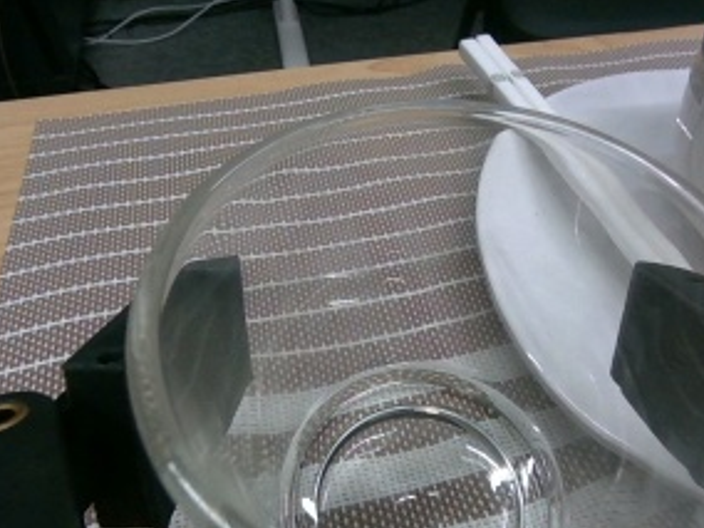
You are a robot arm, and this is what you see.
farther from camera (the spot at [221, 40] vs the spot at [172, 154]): the spot at [221, 40]
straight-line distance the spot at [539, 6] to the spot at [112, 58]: 124 cm
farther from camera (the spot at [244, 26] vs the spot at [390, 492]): the spot at [244, 26]
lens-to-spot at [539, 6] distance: 65 cm
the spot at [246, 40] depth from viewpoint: 156 cm
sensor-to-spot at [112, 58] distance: 150 cm
